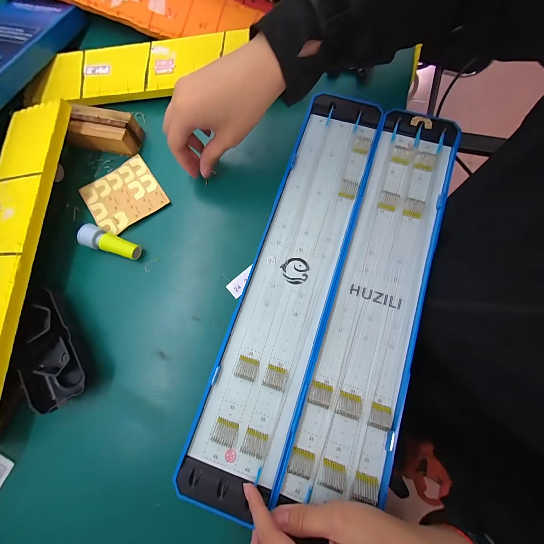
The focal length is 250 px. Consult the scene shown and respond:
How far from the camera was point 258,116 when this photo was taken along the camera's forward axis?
233mm

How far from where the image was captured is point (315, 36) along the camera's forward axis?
19.7 centimetres

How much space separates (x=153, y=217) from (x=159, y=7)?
28.6 centimetres

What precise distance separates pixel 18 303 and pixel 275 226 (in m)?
0.253

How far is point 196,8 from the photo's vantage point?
0.329 metres

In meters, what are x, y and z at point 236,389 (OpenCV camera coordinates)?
(-0.034, 0.113, 0.243)

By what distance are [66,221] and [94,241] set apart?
5.6 centimetres

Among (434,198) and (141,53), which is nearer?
(434,198)

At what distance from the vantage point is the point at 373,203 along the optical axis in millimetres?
283

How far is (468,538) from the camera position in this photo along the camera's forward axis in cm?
18.6

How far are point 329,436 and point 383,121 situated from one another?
350 mm

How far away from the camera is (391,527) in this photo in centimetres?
18.4

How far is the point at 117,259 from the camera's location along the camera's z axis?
0.280 m

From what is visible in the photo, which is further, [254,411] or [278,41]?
[254,411]

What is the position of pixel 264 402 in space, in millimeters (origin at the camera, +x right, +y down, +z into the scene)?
(-7, 125, 241)

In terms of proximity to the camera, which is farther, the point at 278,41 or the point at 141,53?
the point at 141,53

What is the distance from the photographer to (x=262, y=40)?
0.644 ft

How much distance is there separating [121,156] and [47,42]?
0.178 meters

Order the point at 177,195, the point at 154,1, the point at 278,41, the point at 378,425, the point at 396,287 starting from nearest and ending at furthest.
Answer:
1. the point at 278,41
2. the point at 378,425
3. the point at 396,287
4. the point at 177,195
5. the point at 154,1

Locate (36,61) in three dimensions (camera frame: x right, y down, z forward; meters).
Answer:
(-0.296, -0.264, 0.317)

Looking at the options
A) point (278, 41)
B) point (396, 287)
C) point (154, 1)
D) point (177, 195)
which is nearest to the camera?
point (278, 41)

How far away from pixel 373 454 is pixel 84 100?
19.99 inches

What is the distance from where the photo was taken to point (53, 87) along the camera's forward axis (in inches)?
12.74
